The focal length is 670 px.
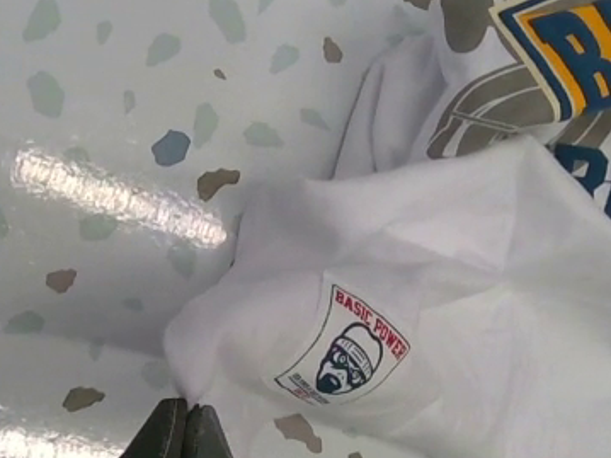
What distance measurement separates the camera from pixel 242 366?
17.0 centimetres

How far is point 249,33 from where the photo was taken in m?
0.266

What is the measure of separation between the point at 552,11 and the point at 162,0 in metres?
0.134

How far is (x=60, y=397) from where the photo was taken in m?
0.228

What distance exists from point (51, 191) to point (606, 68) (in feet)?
0.624

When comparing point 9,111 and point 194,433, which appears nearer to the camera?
point 194,433

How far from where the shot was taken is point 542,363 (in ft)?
1.024

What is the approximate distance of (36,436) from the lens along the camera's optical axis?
0.732 feet

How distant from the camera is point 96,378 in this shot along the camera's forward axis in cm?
23.4

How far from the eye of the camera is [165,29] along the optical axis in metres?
0.249

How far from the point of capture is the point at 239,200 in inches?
10.39

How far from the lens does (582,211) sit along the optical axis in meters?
0.232

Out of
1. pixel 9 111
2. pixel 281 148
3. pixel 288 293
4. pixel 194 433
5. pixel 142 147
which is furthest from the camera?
pixel 281 148

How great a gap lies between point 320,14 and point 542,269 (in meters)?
0.133

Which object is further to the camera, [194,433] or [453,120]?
[453,120]

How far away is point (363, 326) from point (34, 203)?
0.400 feet

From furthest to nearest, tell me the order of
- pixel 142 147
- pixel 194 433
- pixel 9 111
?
1. pixel 142 147
2. pixel 9 111
3. pixel 194 433

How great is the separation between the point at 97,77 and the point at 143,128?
2.4 centimetres

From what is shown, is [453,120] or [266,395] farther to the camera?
[453,120]

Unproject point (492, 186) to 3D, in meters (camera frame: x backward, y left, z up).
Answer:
(-0.212, -0.056, 0.012)

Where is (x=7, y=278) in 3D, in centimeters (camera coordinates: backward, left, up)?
(-21.9, 10.3, -1.7)

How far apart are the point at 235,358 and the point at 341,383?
0.035m

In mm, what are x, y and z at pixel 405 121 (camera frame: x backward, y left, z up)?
(-273, -38, 41)
